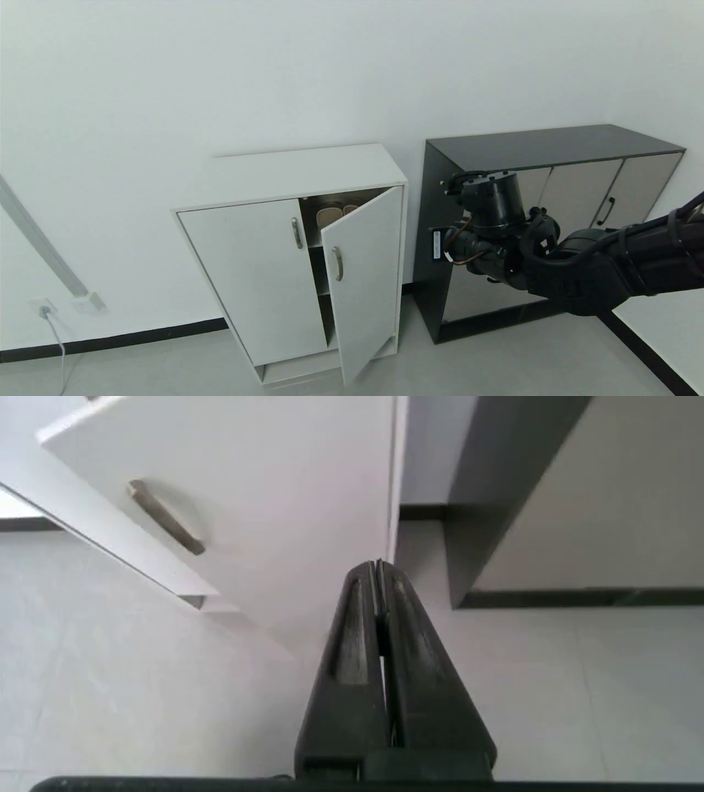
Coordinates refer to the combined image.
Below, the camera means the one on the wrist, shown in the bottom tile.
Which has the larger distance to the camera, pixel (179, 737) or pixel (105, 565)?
pixel (105, 565)

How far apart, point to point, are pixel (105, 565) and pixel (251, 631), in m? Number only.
0.504

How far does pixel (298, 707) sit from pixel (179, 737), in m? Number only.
0.304

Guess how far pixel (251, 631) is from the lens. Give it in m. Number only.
0.953

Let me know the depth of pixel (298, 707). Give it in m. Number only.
0.889

